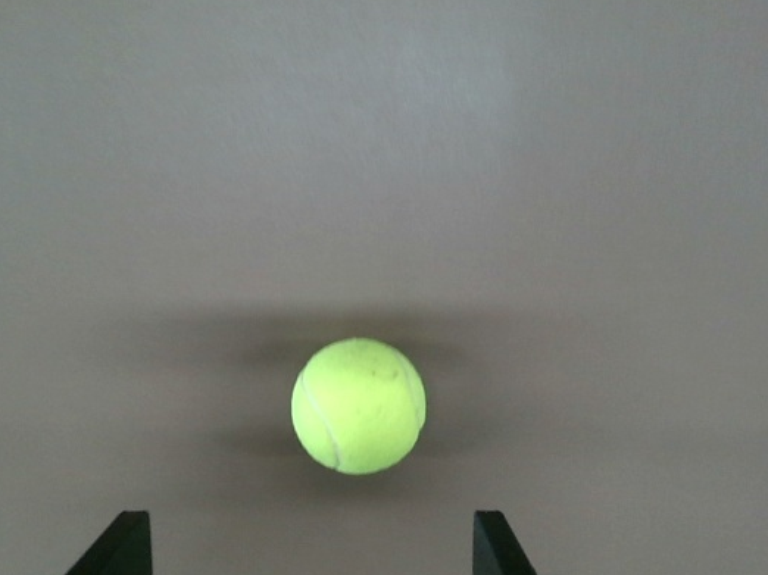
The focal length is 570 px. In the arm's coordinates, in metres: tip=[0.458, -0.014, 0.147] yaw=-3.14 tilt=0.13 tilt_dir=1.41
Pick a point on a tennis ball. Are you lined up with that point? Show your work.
Tennis ball: at (359, 397)
Going straight down, the gripper lands at: (331, 390)
Error right in the picture ~ 0.014 m
Error up in the picture ~ -0.003 m
Picture right, in the arm's axes = (cos(yaw), sin(yaw)) = (cos(-3.14), sin(-3.14)) = (-1.000, -0.002)
Picture up, in the arm's axes = (-sin(yaw), cos(yaw)) = (0.002, -1.000)
Move = error right * picture right + error up * picture up = 0.014 * (-1.000, -0.002) + (-0.003) * (0.002, -1.000) = (-0.014, 0.003) m
Goal = tip + move = (0.458, -0.014) + (-0.014, 0.003) = (0.444, -0.011) m
Distance to move = sqrt((-0.014)**2 + 0.003**2) = 0.014 m
Lined up (within 0.02 m)? 0.014 < 0.02, so yes
